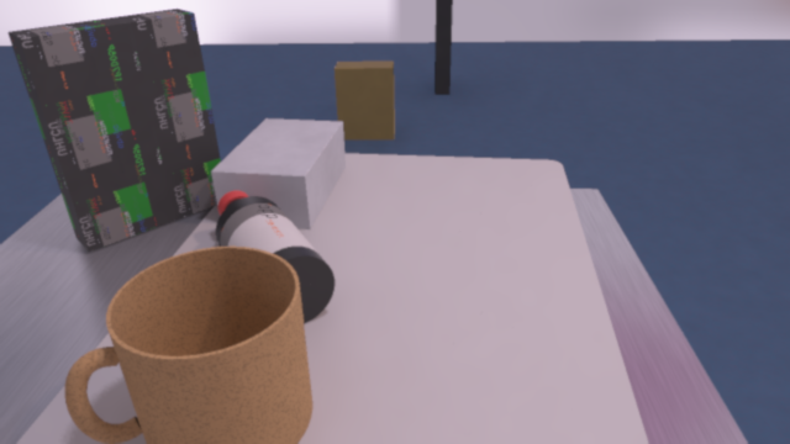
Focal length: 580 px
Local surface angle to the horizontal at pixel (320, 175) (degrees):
90
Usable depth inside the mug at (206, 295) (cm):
8.5
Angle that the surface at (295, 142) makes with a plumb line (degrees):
90
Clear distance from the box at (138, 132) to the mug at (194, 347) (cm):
20.3
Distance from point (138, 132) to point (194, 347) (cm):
22.8
